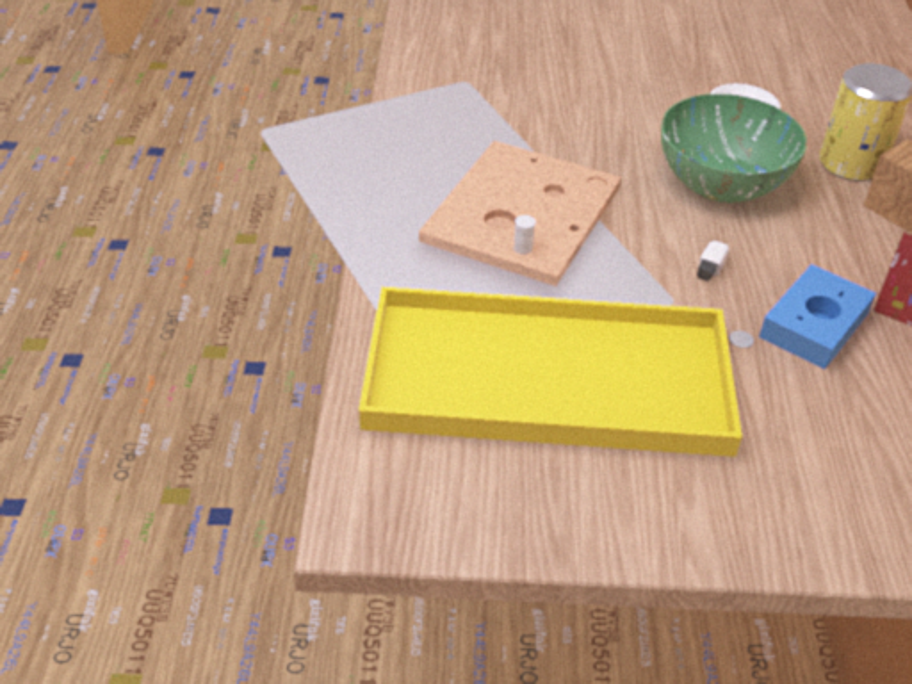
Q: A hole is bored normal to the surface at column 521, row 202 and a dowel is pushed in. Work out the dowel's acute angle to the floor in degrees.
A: 90
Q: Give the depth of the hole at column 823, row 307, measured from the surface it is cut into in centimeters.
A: 2.2
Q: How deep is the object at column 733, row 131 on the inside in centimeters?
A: 6.0
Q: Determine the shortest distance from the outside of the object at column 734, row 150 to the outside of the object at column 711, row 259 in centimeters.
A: 6.4
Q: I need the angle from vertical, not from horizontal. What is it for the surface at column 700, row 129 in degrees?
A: 33
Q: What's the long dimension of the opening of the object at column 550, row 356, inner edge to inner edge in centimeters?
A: 31.1
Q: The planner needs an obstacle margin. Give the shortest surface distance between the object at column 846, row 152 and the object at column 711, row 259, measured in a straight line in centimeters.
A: 20.9
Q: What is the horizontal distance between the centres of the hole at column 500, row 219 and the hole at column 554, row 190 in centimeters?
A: 8.0
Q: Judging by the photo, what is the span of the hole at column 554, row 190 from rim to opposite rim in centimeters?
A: 2.3
